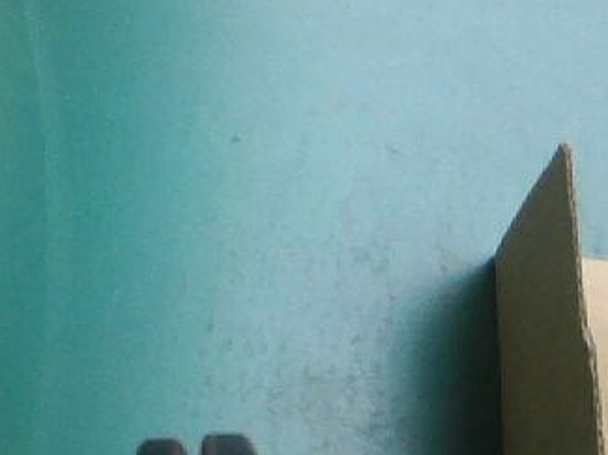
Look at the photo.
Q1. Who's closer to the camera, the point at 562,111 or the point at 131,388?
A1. point at 131,388

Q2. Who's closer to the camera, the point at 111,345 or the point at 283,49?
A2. point at 111,345

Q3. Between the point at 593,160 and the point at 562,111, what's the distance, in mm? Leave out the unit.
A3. 25

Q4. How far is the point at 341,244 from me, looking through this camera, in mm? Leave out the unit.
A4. 378

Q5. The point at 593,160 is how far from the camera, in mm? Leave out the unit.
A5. 410

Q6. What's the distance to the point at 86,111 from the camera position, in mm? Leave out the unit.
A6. 382

